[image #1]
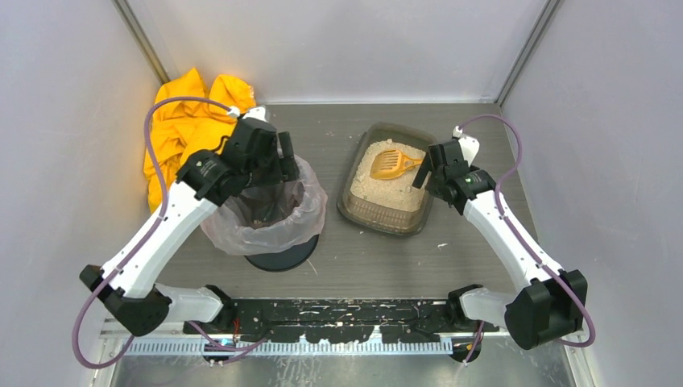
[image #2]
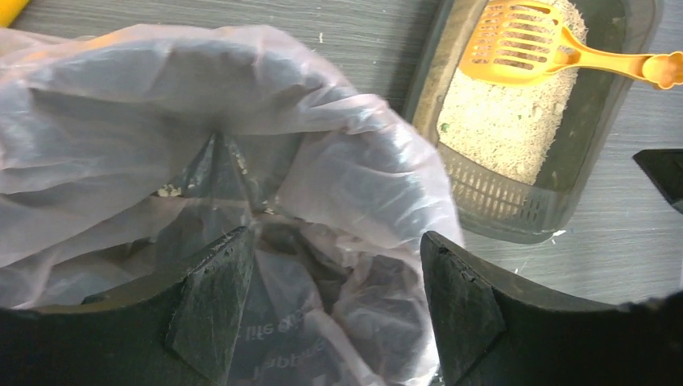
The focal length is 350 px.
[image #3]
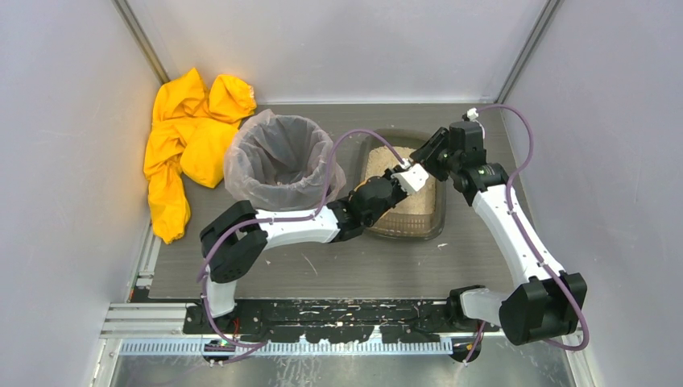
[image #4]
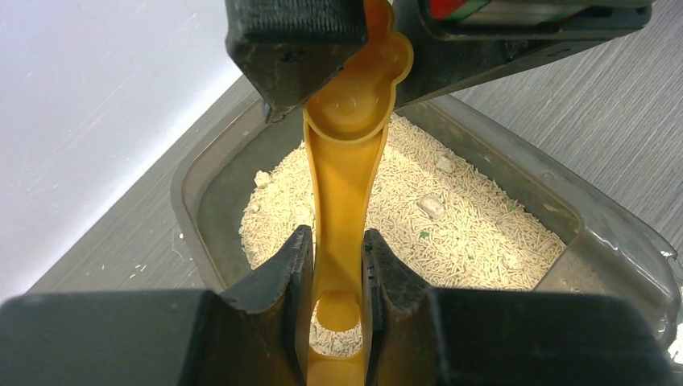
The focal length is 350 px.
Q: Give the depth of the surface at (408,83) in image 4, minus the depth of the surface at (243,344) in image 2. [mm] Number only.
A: -163
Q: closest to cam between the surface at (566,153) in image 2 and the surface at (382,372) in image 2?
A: surface at (382,372) in image 2
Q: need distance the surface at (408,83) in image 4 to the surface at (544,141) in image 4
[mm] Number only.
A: 249
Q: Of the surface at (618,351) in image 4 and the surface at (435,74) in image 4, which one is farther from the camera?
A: surface at (435,74) in image 4
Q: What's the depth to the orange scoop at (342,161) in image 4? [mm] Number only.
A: 119
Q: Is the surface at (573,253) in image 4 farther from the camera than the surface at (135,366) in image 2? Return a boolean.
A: True
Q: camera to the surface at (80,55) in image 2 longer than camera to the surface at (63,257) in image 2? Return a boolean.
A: False
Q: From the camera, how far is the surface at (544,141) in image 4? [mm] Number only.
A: 312
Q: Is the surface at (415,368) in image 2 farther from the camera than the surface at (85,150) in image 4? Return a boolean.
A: False
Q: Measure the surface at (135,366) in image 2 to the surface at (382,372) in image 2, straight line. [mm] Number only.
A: 152
